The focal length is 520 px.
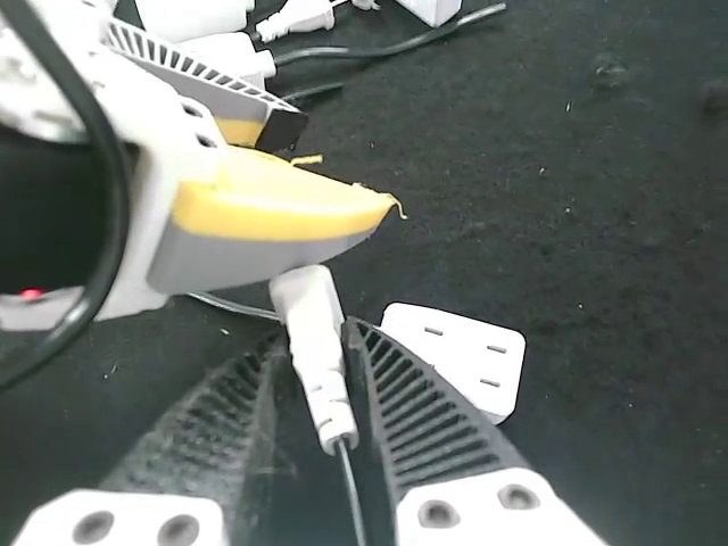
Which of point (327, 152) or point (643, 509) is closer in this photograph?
point (643, 509)

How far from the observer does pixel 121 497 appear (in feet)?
0.246

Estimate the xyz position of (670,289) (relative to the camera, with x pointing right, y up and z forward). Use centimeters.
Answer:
(12.8, -1.0, 21.2)

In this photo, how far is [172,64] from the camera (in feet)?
0.471

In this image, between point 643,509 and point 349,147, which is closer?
point 643,509

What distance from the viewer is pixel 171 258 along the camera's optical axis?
100 mm

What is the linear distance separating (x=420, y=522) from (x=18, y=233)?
0.256 feet

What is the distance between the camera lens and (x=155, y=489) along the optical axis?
0.257 ft

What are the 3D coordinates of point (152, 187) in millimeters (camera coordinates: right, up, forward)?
(-36, 14, 92)

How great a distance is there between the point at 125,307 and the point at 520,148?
0.653 ft

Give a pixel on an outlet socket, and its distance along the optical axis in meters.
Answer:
(461, 356), 0.174 meters

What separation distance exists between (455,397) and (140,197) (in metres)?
0.069

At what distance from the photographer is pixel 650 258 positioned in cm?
21.8

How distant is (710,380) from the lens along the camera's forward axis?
0.193 meters

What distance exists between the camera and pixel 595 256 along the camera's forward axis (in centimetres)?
21.8

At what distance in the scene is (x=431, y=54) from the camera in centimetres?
27.5

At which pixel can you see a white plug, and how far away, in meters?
[305, 298], 0.122 meters

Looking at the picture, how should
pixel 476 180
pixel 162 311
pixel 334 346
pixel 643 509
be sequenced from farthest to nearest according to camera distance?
1. pixel 476 180
2. pixel 162 311
3. pixel 643 509
4. pixel 334 346

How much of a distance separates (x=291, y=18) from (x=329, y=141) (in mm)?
73
